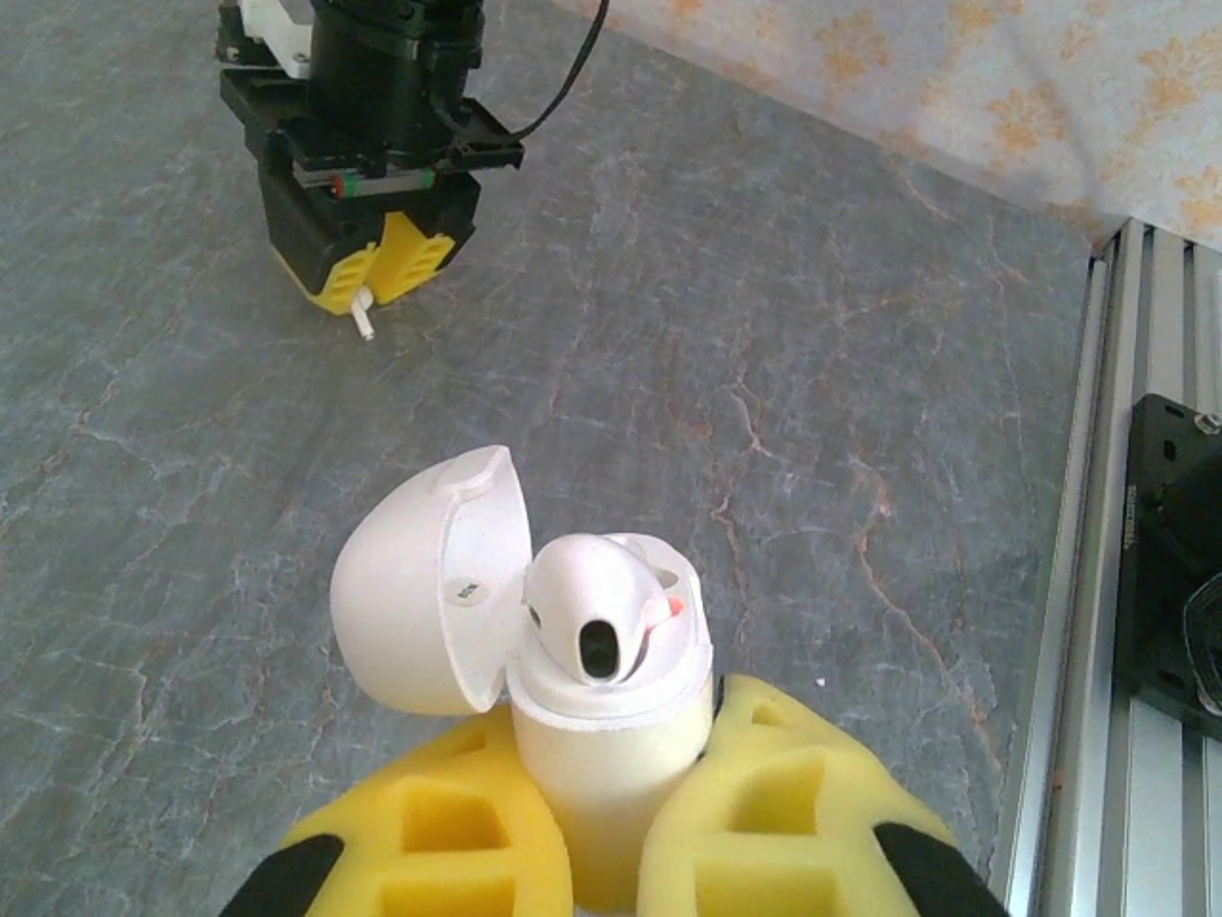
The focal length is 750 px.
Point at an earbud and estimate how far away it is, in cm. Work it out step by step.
Pixel: (596, 597)
Edge pixels: (531, 567), (642, 641)
Span in pixels = √((642 − 531)² + (641 − 567)²) = 133 px
True span ≈ 1.3 cm
Depth = focal length × true span / span in pixels = 750 × 1.3 / 133 = 7.3 cm
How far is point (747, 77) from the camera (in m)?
0.63
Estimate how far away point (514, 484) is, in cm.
9.8
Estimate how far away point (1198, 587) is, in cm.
34.0
